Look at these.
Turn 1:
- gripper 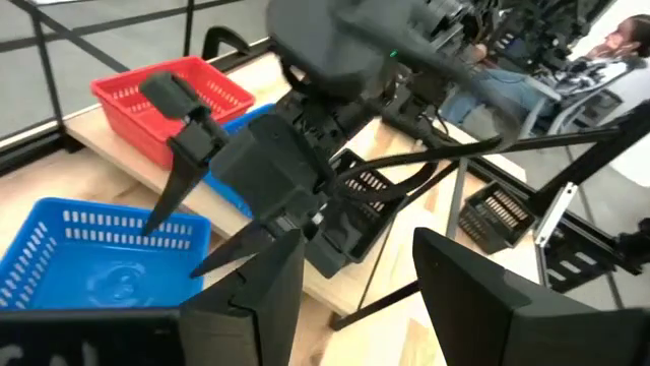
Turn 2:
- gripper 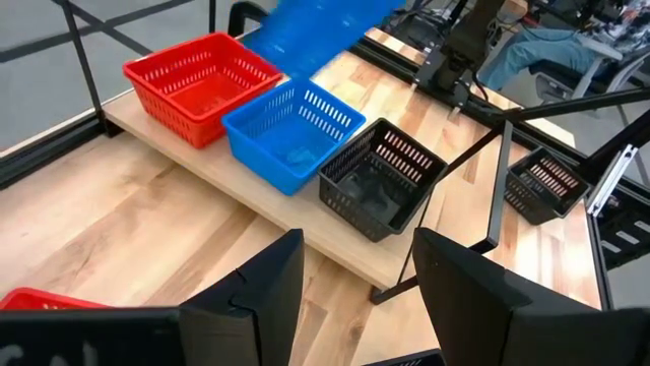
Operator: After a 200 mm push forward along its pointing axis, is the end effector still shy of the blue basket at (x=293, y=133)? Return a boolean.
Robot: True
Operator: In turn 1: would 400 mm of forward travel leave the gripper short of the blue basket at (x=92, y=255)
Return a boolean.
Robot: False
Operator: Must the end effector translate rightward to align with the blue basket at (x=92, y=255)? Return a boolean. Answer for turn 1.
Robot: False
